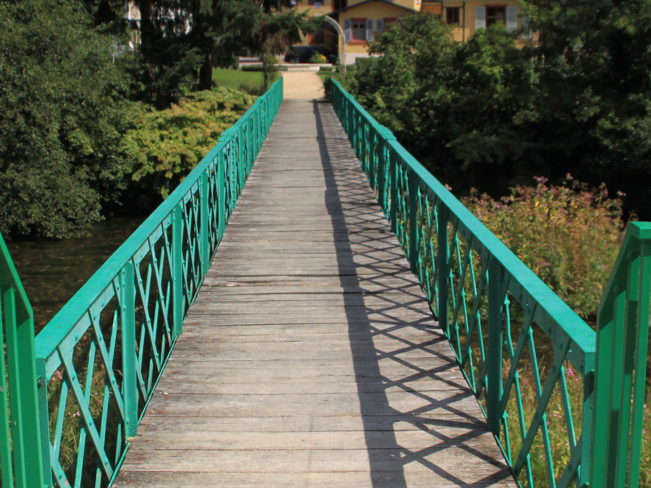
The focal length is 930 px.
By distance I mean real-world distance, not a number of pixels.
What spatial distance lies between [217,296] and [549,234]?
6.93 meters

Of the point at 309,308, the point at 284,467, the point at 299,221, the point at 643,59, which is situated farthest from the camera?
the point at 643,59

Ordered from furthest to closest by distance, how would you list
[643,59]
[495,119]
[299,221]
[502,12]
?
[502,12]
[495,119]
[643,59]
[299,221]

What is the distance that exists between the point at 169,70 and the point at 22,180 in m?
9.30

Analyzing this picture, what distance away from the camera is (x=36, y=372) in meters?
2.77

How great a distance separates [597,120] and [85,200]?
11.8m

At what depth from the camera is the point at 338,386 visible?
16.4 ft

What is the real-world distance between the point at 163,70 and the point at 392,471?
2349 cm

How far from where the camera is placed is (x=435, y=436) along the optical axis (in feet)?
14.2

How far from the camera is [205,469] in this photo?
3.98 meters

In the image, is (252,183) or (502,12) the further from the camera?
(502,12)

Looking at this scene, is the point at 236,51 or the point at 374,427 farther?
the point at 236,51

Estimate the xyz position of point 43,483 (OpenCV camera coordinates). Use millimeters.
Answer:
(-855, 728, 2807)

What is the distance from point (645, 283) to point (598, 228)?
1140 cm

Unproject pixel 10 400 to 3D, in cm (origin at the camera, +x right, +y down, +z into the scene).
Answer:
(-94, 46, 274)

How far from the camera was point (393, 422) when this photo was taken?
4.50 metres

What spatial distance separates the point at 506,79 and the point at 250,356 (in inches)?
775

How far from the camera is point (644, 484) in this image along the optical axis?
5.28m

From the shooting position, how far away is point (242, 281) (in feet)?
24.8

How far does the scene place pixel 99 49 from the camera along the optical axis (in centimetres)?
1926

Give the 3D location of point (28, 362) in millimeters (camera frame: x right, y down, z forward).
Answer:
(-855, 340, 2655)

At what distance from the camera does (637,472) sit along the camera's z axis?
103 inches

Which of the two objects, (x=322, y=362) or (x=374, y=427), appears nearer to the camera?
(x=374, y=427)
